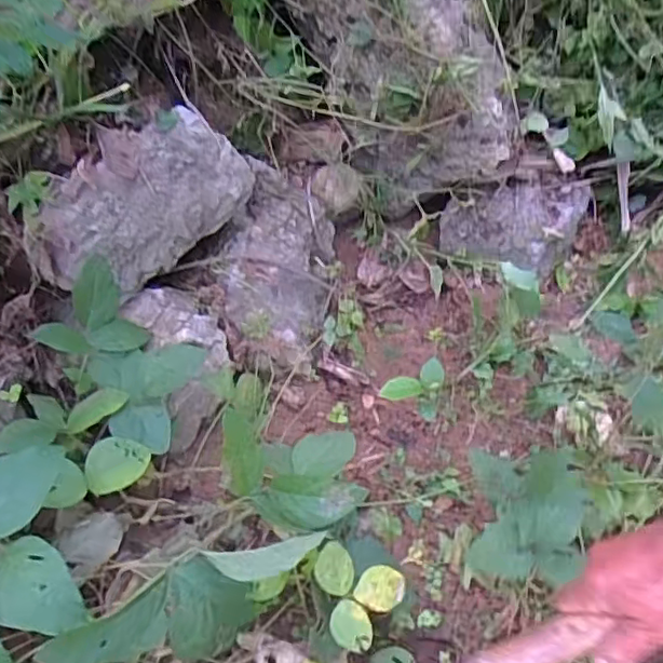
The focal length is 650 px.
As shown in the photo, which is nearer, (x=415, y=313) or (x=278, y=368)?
(x=278, y=368)

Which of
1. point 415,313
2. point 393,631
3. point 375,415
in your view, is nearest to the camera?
point 393,631

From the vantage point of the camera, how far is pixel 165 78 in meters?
0.968

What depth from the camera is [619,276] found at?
1064mm

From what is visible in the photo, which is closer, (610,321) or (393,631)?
(393,631)

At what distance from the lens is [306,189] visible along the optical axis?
1073 millimetres

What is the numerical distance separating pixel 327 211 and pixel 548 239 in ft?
1.195

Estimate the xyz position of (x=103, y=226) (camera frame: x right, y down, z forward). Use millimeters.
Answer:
(-294, -135, 833)

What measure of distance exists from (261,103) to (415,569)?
0.689 meters

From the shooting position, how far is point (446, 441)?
911 mm

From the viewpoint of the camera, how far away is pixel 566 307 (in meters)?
1.054

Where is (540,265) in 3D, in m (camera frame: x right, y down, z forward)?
(0.350, -0.111, 1.086)

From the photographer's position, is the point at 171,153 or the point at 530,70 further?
the point at 530,70

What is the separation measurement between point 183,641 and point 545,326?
70.1cm

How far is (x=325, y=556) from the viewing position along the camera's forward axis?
2.130 ft

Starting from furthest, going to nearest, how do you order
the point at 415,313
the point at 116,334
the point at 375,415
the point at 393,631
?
1. the point at 415,313
2. the point at 375,415
3. the point at 116,334
4. the point at 393,631

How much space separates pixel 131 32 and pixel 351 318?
51.2 cm

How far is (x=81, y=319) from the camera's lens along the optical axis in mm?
884

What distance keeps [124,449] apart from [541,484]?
1.590 feet

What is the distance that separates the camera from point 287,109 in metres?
0.977

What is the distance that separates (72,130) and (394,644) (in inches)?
30.53

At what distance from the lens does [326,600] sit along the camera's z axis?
0.647 meters

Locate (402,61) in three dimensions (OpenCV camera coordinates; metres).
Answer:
(0.103, -0.396, 0.947)
